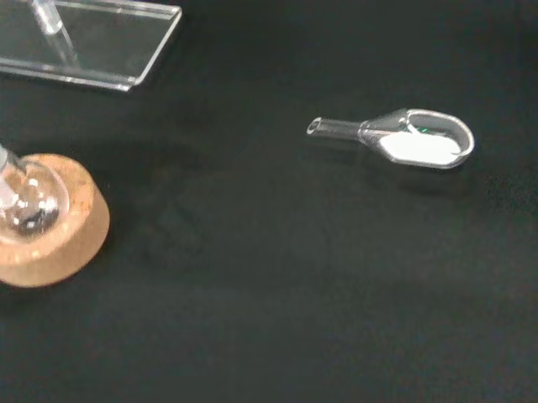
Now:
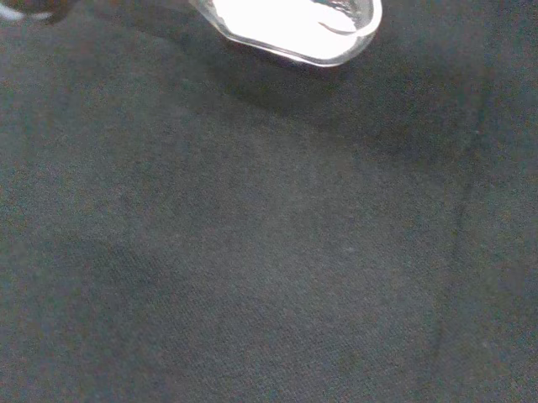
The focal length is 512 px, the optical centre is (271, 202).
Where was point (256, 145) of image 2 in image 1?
[427, 212]
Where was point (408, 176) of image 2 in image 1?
[507, 216]
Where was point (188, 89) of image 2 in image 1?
[383, 190]
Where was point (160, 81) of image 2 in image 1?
[368, 188]
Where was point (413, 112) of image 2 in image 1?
[499, 183]
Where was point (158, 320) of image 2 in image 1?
[414, 299]
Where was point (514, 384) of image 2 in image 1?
out of view
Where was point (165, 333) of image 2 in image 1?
[420, 304]
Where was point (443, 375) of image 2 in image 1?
out of view
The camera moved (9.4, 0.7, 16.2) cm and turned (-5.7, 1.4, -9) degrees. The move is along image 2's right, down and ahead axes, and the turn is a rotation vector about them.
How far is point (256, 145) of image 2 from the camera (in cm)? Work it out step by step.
Match in image 1: (427, 212)
Lens distortion: small
Without the rotation = (427, 212) rotated by (5.7, -1.4, 9) degrees = (414, 184)
Disparity in x = 414 − 256 = 158 px
Pixels from centre = 414 − 271 = 143 px
Depth = (focal length × move right − pixels from centre × move ahead) ÷ disparity = (512 × 9.4 − 143 × 16.2) ÷ 158 = (4812.8 − 2316.6) ÷ 158 = 2496.2 ÷ 158 = 15.8 cm
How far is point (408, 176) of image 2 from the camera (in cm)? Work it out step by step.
Match in image 1: (507, 216)
Lens distortion: small
Without the rotation = (507, 216) rotated by (5.7, -1.4, 9) degrees = (491, 201)
Disparity in x = 491 − 408 = 83 px
Pixels from centre = 491 − 271 = 220 px
Depth = (focal length × move right − pixels from centre × move ahead) ÷ disparity = (512 × 9.4 − 220 × 16.2) ÷ 83 = (4812.8 − 3564) ÷ 83 = 1248.8 ÷ 83 = 15.0 cm
